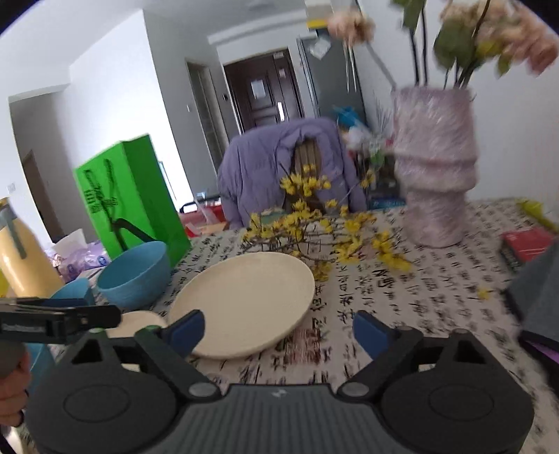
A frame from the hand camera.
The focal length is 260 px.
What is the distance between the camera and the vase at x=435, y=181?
29.6 cm
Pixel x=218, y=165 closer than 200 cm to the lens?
Nope
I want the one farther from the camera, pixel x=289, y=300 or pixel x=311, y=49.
Pixel x=311, y=49
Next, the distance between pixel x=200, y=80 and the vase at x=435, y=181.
402.0 cm
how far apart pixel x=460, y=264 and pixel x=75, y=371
40.2 cm
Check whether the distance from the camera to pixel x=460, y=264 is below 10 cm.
Nope
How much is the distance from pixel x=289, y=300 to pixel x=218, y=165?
357.7 cm
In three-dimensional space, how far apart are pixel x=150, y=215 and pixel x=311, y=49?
275.0 cm
